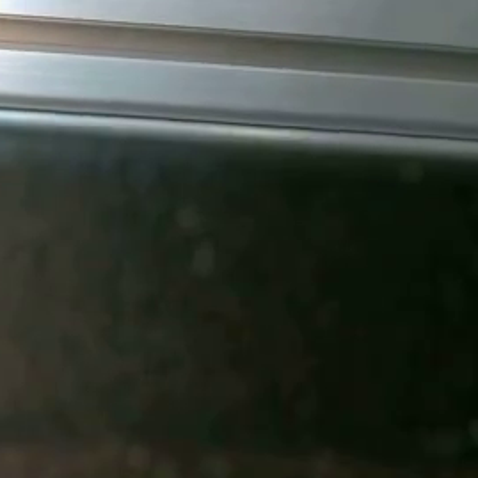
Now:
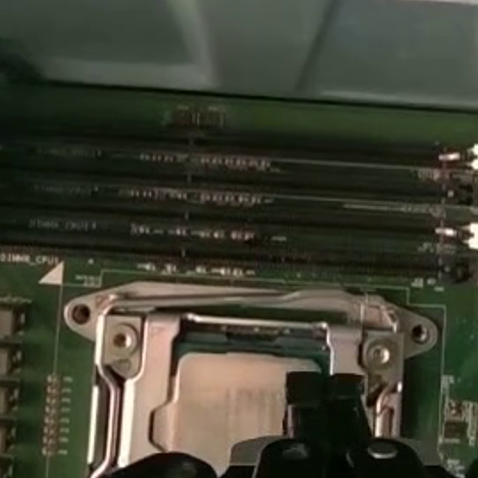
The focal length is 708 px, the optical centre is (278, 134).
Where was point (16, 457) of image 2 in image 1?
out of view
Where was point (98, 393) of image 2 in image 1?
out of view
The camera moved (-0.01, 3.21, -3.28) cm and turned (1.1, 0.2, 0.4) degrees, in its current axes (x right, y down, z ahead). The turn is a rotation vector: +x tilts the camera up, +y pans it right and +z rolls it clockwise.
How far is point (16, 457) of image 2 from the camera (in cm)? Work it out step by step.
Match in image 1: out of view, so can't triangulate
Depth by eye ≈ 19.0 cm
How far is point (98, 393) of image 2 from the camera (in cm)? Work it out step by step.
Match in image 1: out of view, so can't triangulate
Depth by eye ≈ 18.7 cm
